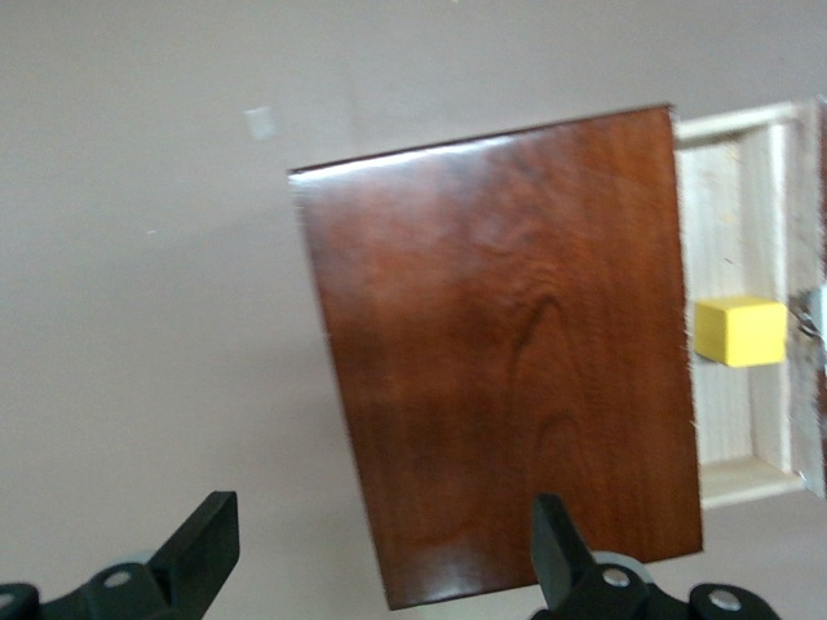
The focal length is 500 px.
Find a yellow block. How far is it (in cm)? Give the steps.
Pixel: (739, 330)
Edge pixels: (740, 296), (740, 366)
Apparent size = 366 - 296 = 70 px
Actual size ≈ 6.0 cm
Distance = focal length * actual size / apparent size = 500 * 6.0 / 70 = 42.9 cm
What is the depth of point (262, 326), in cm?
55.9
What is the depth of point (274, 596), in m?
0.627
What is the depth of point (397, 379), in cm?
35.6
